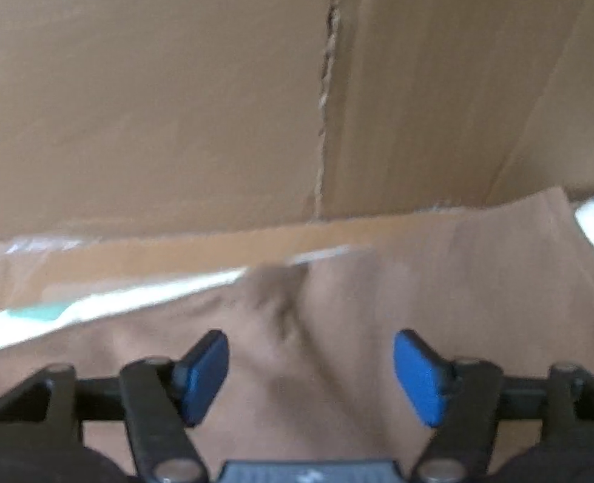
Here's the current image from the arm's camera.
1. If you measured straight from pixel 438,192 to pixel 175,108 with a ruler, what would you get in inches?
I'd say 6.2 inches.
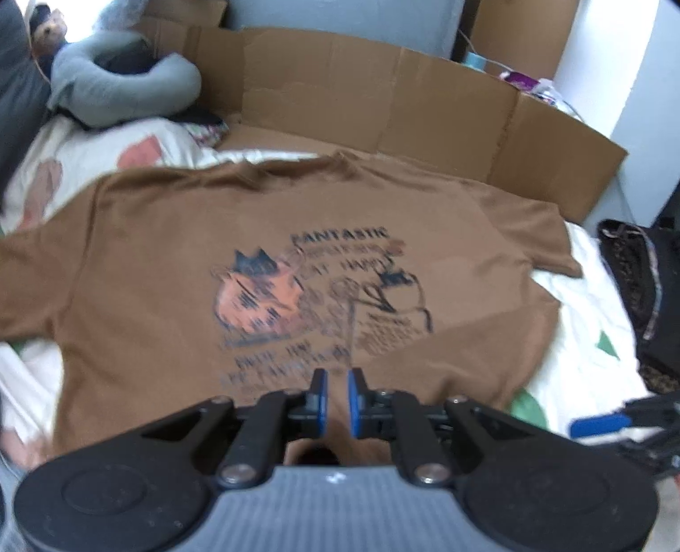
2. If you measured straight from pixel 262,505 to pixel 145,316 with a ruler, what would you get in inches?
I'd say 10.6 inches.
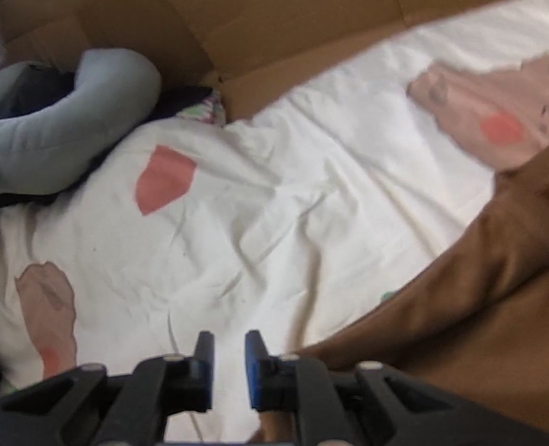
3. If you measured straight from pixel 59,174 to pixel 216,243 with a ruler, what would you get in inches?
I'd say 7.4 inches.
